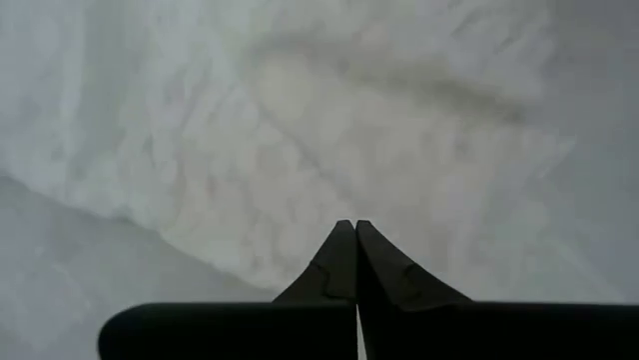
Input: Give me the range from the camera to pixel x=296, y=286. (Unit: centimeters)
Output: I'd say 6.3cm.
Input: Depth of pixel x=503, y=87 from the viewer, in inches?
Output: Roughly 5.9in.
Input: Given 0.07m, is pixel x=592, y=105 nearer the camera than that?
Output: No
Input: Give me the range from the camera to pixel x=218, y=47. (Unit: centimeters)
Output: Somewhere near 16.7cm.
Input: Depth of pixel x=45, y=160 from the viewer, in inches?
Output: 7.0in or so.
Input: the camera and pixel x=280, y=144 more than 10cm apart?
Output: Yes
